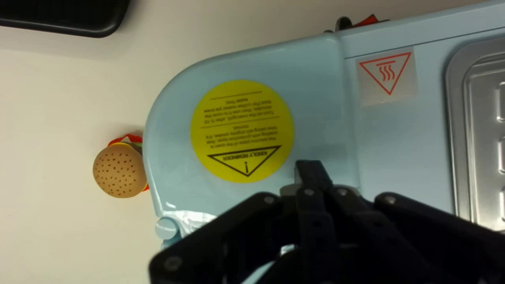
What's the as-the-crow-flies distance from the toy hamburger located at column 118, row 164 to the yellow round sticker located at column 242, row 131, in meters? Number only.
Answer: 0.221
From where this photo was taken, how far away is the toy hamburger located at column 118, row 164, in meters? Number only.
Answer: 0.339
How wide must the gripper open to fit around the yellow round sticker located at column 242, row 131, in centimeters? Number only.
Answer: 6.5
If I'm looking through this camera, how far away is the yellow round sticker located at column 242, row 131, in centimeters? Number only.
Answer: 18.1
